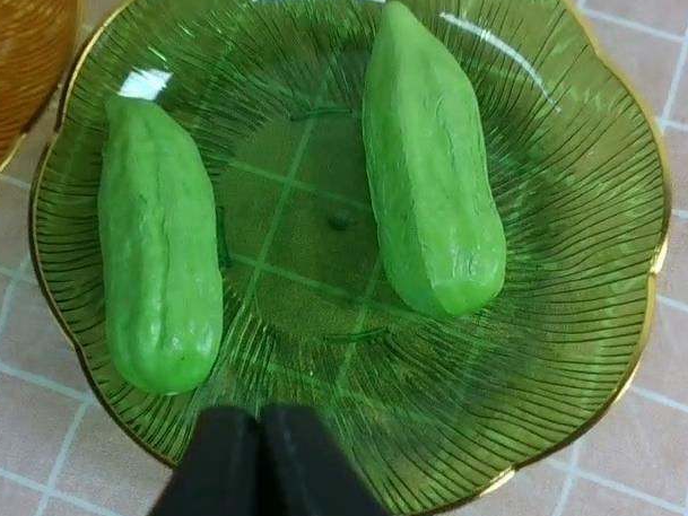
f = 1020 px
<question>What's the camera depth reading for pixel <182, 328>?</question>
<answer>38.9 cm.</answer>
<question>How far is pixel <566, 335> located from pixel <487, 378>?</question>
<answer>3.6 cm.</answer>
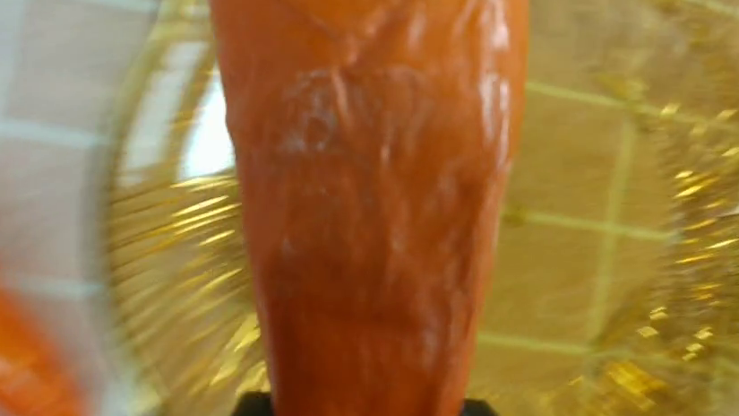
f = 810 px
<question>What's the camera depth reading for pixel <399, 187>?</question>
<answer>8.4 cm.</answer>
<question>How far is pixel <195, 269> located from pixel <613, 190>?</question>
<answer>13.9 cm.</answer>
